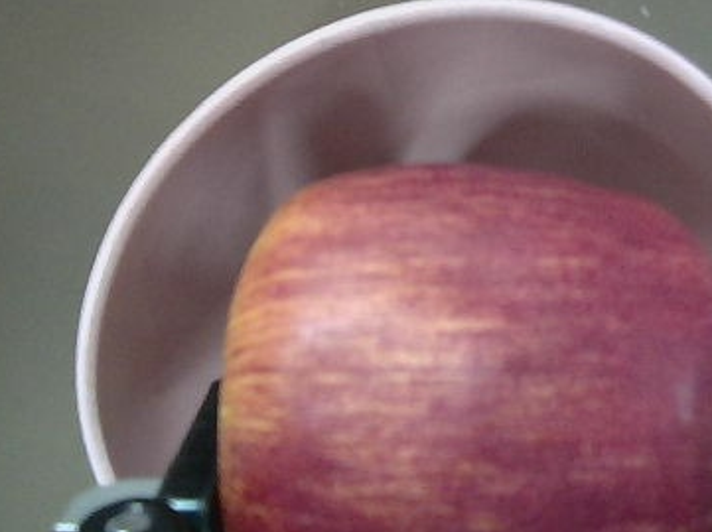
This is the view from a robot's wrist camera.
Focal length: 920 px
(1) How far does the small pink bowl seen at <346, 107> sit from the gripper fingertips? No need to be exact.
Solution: 59mm away.
